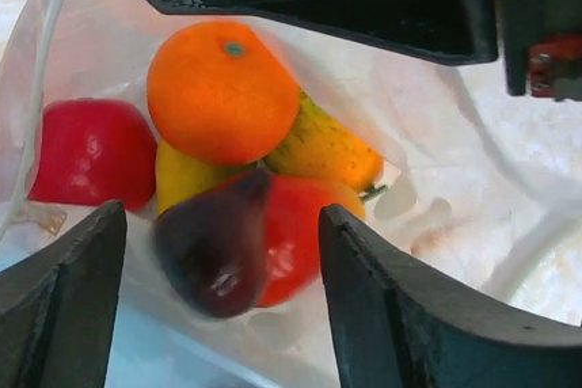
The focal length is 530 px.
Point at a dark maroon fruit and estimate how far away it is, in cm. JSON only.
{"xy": [208, 238], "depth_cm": 19.2}
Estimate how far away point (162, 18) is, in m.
0.380
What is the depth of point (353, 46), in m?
0.380
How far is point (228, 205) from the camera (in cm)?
20.4
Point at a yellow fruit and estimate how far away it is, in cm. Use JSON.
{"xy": [319, 149], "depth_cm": 26.6}
